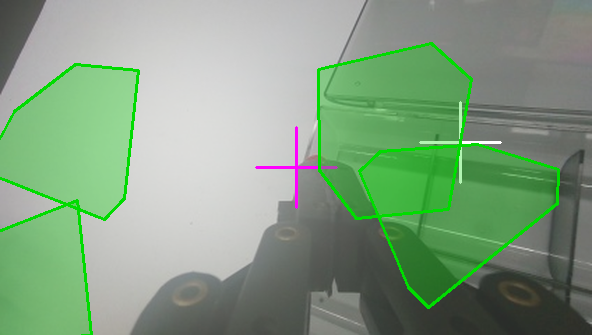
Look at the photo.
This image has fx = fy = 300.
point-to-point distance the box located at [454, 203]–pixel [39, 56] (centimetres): 53.8
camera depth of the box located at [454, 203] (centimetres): 16.7
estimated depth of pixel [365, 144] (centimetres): 19.5
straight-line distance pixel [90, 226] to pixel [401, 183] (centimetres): 27.8
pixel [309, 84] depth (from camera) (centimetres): 22.9
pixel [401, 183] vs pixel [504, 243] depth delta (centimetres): 2.8
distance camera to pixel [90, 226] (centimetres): 28.1
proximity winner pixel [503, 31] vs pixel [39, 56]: pixel [503, 31]
